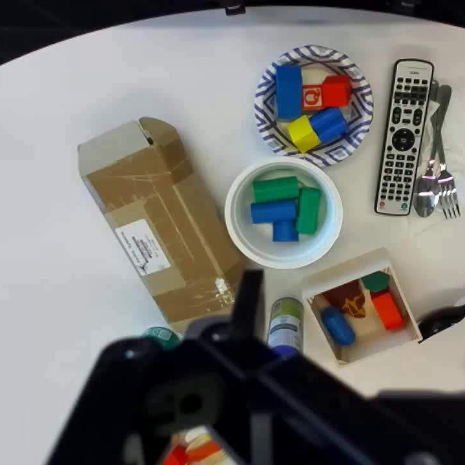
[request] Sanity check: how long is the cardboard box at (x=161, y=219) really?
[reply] 27.2 cm
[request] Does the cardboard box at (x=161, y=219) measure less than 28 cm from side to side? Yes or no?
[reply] yes
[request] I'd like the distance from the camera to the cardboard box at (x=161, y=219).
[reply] 61.5 cm
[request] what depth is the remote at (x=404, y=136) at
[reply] 64.0 cm
